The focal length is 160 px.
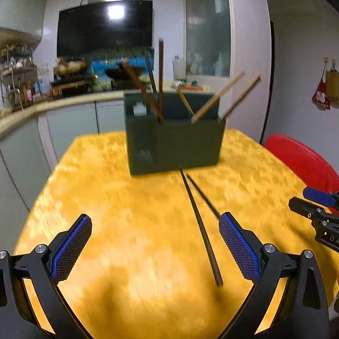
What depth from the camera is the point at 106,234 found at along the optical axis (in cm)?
20.3

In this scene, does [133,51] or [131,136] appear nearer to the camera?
[131,136]

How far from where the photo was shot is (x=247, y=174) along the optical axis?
1.177 ft

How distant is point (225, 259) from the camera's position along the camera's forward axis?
0.181m

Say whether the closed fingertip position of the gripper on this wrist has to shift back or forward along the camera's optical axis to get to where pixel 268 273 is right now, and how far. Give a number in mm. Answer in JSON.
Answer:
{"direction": "back", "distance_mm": 81}

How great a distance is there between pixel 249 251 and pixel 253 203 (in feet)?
0.799

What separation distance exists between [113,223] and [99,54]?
1.497 metres

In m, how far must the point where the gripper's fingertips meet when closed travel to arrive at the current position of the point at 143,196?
0.152

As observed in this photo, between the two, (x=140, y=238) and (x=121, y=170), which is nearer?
(x=140, y=238)

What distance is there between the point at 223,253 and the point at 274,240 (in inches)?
3.86

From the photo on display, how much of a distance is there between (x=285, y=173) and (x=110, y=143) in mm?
528

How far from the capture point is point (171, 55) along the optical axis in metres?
1.243

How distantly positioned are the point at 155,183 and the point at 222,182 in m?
0.140

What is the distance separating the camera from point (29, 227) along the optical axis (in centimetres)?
17.9

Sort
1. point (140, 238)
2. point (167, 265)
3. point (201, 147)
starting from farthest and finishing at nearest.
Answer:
1. point (201, 147)
2. point (140, 238)
3. point (167, 265)

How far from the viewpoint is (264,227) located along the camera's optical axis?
22.3cm

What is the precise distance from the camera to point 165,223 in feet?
0.761

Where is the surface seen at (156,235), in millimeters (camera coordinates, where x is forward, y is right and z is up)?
(211, -17, -93)

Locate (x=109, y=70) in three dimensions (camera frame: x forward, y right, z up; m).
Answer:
(0.909, -0.401, 0.702)

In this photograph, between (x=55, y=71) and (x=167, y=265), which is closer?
(x=167, y=265)

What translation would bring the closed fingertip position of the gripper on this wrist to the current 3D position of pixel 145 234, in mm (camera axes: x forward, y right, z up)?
(82, -22, -56)

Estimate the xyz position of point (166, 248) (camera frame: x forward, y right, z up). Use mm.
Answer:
(195, -2, -104)

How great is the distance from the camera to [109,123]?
94.5 cm

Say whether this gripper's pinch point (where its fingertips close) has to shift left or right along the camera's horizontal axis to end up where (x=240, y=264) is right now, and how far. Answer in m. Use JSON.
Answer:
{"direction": "right", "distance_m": 0.052}

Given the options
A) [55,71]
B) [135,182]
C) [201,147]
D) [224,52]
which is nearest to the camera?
[135,182]

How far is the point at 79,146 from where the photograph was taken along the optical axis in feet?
1.447

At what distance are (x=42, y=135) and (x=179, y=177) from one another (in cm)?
104.8
